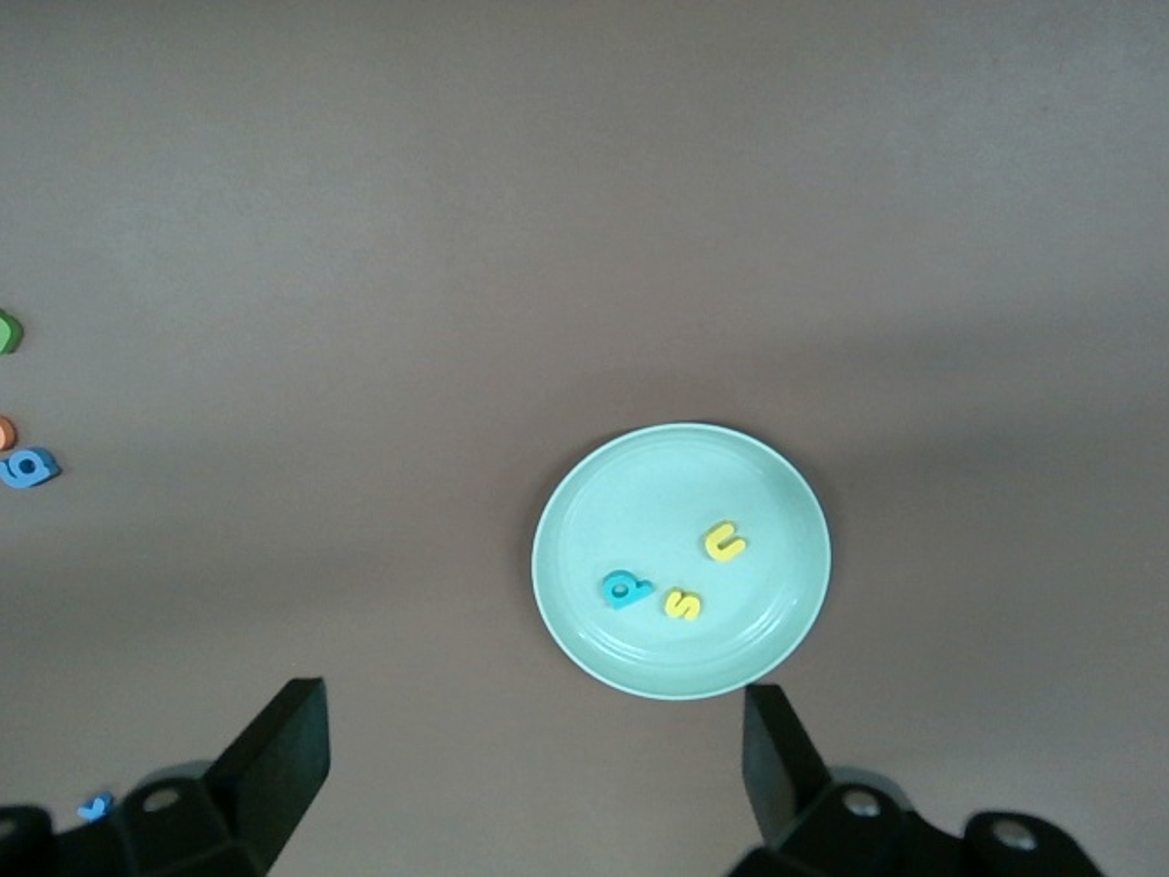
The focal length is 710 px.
Quick check: the blue plate wider than 0.3m? (Y/N)

N.

